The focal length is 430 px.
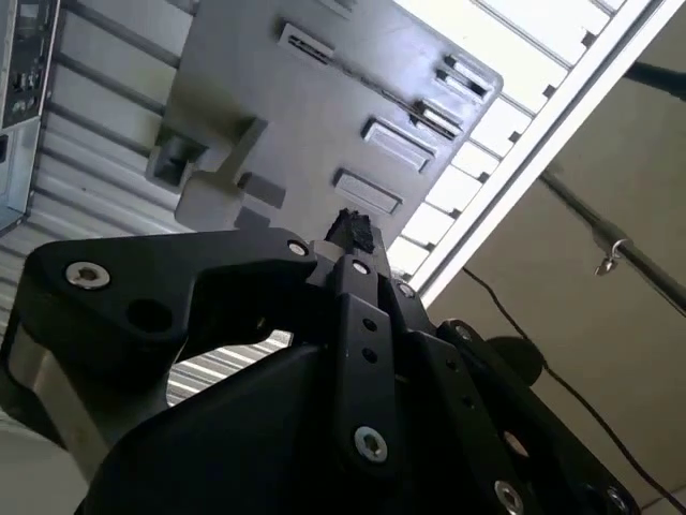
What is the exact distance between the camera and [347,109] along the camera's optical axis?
1.057 feet

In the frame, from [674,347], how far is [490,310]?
0.766 metres

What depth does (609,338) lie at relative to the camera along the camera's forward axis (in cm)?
157.3

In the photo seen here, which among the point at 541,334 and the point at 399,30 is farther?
the point at 541,334

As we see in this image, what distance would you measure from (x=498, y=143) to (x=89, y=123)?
1.083 ft

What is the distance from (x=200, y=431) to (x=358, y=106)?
0.297m

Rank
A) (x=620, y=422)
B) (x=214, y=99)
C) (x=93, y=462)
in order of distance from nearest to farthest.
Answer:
(x=93, y=462) → (x=214, y=99) → (x=620, y=422)

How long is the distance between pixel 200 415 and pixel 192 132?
0.314m

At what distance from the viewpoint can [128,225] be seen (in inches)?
15.18

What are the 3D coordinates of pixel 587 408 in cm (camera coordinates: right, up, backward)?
(104.1, -64.0, -177.5)

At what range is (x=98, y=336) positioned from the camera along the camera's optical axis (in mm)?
64

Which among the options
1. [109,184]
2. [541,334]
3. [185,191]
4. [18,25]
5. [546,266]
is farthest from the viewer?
[541,334]

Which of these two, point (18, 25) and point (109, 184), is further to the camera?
point (109, 184)

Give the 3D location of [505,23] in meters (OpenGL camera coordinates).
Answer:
(0.116, 0.165, -0.297)

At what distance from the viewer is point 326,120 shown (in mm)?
327

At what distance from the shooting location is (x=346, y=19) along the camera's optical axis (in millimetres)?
290

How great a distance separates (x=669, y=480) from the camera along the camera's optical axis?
2104mm

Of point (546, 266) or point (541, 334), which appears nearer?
point (546, 266)

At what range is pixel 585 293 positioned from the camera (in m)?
1.455

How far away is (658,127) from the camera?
1132mm

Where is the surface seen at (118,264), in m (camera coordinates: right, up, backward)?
(-0.040, -0.001, -0.075)

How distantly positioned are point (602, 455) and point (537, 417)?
2409 mm

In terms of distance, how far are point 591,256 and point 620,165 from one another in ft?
1.036
